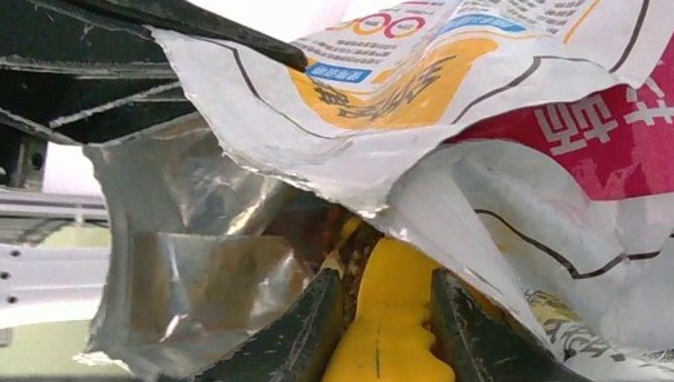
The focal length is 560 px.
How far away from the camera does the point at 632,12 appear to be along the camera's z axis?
0.148m

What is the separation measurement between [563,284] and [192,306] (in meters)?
0.143

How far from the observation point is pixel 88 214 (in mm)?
843

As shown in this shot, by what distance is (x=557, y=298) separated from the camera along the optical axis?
13.7 cm

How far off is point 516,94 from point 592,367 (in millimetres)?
76

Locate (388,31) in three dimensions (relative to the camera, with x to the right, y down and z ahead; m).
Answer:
(0.022, -0.067, 0.235)

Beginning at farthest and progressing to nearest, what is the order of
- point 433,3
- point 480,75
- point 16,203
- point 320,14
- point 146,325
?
point 16,203 > point 320,14 > point 433,3 > point 146,325 > point 480,75

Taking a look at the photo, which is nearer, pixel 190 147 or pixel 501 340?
pixel 501 340

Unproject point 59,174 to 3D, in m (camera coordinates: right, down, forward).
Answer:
(-0.372, -0.021, 0.784)

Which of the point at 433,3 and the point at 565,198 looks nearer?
the point at 565,198

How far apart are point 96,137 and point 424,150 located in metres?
0.132

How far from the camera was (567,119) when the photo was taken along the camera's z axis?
0.448 feet

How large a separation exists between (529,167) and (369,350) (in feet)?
0.219

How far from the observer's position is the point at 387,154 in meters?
0.107

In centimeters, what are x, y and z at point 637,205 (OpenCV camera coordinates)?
(7.8, 0.4, 13.7)

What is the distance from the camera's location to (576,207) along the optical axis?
137 mm

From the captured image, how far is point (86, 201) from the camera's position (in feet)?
2.732

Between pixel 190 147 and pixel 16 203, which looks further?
pixel 16 203

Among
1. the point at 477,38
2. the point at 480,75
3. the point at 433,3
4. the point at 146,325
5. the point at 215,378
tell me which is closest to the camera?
the point at 215,378

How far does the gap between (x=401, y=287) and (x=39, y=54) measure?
0.103 metres

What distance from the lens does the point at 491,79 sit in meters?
0.117

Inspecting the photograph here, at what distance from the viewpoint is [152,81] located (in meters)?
0.174

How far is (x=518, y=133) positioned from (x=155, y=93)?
11.3cm
